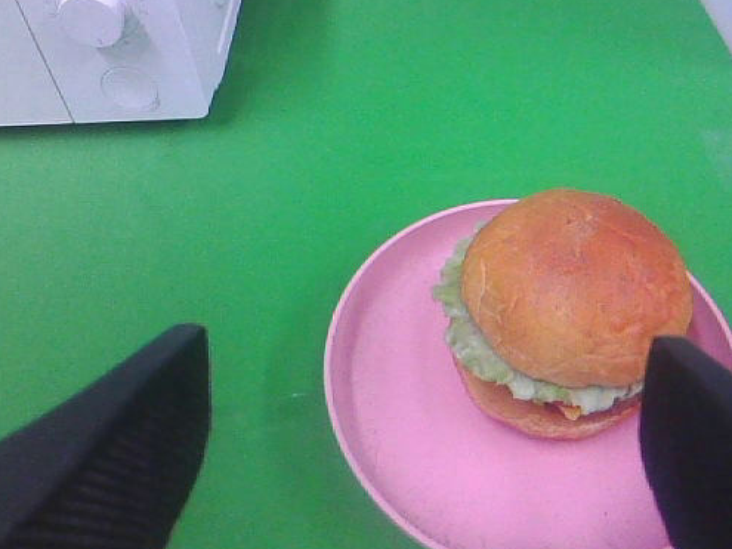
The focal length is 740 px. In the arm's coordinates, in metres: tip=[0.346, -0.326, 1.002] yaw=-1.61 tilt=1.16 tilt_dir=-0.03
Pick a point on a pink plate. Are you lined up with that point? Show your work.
Pink plate: pixel (404, 453)
Going straight down, the gripper lands: below the picture
Error right in the picture ≈ -0.013 m
Error up in the picture ≈ 0.104 m
Picture right, in the arm's axes = (cos(yaw), sin(yaw)) = (cos(-1.61), sin(-1.61)) = (-0.039, -0.999)
Picture up, in the arm's axes = (-sin(yaw), cos(yaw)) = (0.999, -0.039)
Move = error right × picture right + error up × picture up = -0.013 × (-0.039, -0.999) + 0.104 × (0.999, -0.039) = (0.104, 0.009) m
New position = tip + move = (0.346, -0.326) + (0.104, 0.009) = (0.450, -0.317) m
Length of the move = √(0.104² + 0.009²) = 0.104 m
Lined up (within 0.02 m)? 0.104 ≥ 0.02, so no
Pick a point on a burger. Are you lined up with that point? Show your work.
Burger: pixel (570, 312)
Going straight down, the gripper lands: below the picture
Error right in the picture ≈ 0.058 m
Error up in the picture ≈ 0.121 m
Picture right, in the arm's axes = (cos(yaw), sin(yaw)) = (cos(-1.61), sin(-1.61)) = (-0.039, -0.999)
Picture up, in the arm's axes = (-sin(yaw), cos(yaw)) = (0.999, -0.039)
Move = error right × picture right + error up × picture up = 0.058 × (-0.039, -0.999) + 0.121 × (0.999, -0.039) = (0.119, -0.063) m
New position = tip + move = (0.346, -0.326) + (0.119, -0.063) = (0.465, -0.389) m
Length of the move = √(0.119² + (-0.063)²) = 0.135 m
Lined up (within 0.02 m)? 0.135 ≥ 0.02, so no
